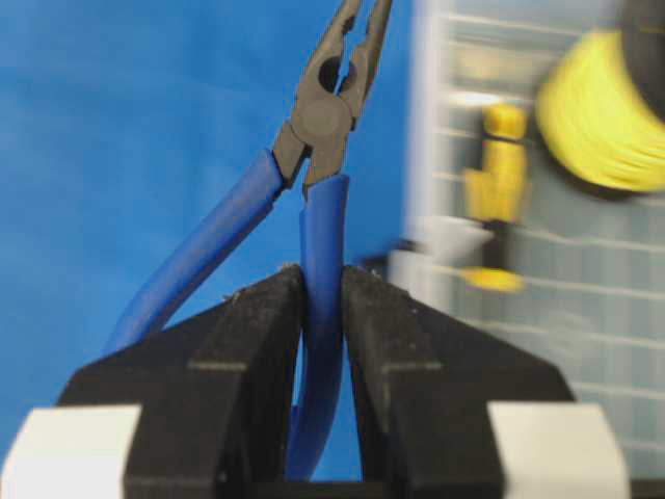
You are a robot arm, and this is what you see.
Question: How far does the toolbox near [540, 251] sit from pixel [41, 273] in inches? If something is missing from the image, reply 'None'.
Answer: Around 9.6 inches, point to point.

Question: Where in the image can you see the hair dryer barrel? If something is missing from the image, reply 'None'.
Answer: None

